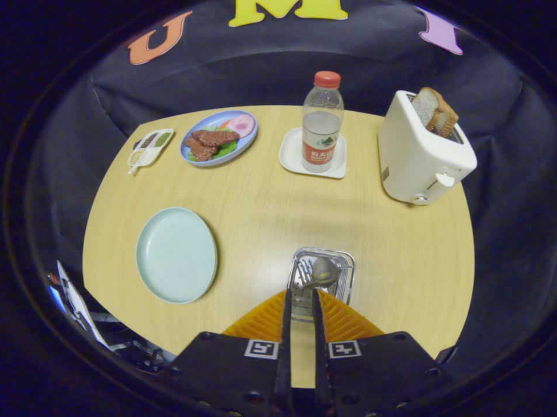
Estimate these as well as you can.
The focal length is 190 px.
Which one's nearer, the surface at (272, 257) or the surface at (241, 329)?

The surface at (241, 329).

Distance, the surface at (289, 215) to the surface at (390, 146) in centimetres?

About 24.7 centimeters.

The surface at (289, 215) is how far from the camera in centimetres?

About 33.9 centimeters.

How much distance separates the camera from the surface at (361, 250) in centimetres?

About 29.3 centimeters.

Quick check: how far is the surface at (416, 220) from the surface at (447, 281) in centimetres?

About 17.2 centimeters.

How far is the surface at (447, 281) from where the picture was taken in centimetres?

About 22.9 centimeters.

